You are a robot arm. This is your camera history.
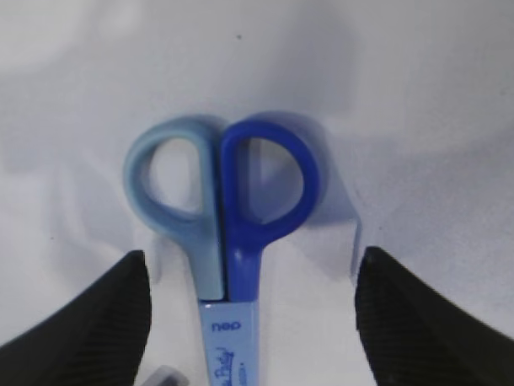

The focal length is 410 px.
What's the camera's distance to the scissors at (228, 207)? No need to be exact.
11 centimeters.
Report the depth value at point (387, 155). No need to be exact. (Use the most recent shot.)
11 centimeters.
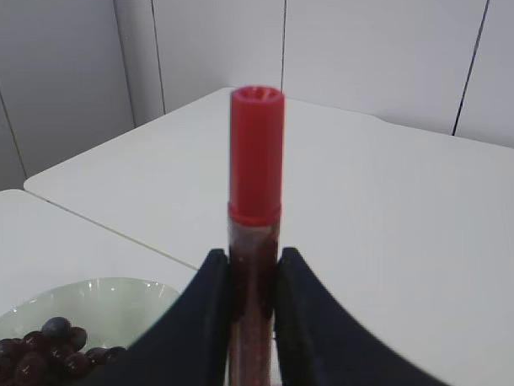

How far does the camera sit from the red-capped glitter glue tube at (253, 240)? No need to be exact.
10 centimeters.
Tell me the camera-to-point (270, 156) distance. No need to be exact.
9 centimeters.
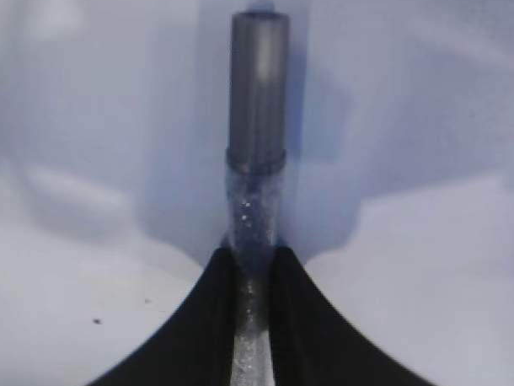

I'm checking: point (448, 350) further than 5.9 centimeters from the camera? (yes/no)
Yes.
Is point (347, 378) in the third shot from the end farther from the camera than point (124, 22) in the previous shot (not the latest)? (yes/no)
No.
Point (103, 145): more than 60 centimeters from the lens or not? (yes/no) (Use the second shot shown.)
Yes.
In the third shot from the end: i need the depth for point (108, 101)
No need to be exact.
11 centimeters.
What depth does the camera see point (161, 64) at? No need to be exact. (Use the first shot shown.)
10 centimeters.
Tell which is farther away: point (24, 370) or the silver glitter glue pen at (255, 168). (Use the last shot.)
Point (24, 370).
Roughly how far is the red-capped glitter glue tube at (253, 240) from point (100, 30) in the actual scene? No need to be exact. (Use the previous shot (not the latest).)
122 centimeters.
